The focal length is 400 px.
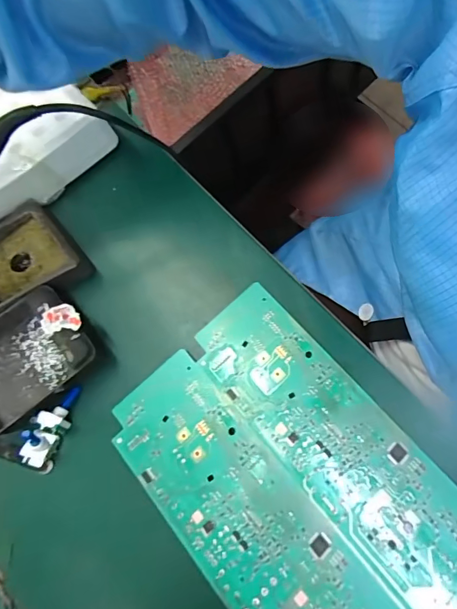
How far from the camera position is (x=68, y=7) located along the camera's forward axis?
0.888 ft

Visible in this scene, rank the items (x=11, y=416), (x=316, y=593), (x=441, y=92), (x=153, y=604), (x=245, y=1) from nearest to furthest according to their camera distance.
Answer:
(x=441, y=92) → (x=245, y=1) → (x=316, y=593) → (x=153, y=604) → (x=11, y=416)

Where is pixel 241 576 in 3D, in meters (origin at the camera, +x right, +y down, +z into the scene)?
(0.018, 0.178, 0.304)

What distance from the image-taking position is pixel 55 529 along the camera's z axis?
13.92 inches

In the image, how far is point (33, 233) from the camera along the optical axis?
1.280 feet

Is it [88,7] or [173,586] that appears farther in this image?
[173,586]

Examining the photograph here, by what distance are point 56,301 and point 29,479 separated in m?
0.132

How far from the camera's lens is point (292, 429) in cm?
31.9

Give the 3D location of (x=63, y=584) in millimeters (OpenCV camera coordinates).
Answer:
(-103, 187, 342)

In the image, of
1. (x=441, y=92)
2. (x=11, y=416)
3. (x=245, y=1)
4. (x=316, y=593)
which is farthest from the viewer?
(x=11, y=416)

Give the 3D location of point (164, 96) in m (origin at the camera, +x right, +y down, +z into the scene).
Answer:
(-0.116, -0.437, 0.823)

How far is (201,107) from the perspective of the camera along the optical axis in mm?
839

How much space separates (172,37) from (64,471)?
0.343m

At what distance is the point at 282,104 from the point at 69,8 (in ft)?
1.528

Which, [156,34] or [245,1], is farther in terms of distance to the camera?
[156,34]

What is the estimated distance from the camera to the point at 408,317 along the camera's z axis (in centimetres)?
36.5

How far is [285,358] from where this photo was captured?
334mm

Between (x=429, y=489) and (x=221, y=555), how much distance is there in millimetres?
152

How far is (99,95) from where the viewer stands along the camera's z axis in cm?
43.3

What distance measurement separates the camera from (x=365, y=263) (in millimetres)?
450

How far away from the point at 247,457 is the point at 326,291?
253 mm

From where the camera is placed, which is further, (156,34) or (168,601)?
(168,601)
